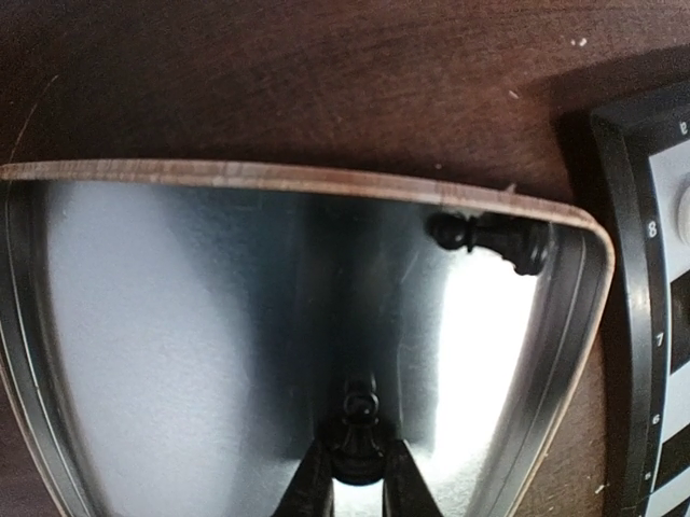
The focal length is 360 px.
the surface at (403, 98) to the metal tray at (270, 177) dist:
3.5cm
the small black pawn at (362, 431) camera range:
9.0cm
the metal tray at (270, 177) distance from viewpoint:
6.6cm
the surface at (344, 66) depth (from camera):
7.2cm
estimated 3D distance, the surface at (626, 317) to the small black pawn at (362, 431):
7.5cm
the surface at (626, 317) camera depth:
7.3cm
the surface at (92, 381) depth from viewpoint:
9.1cm
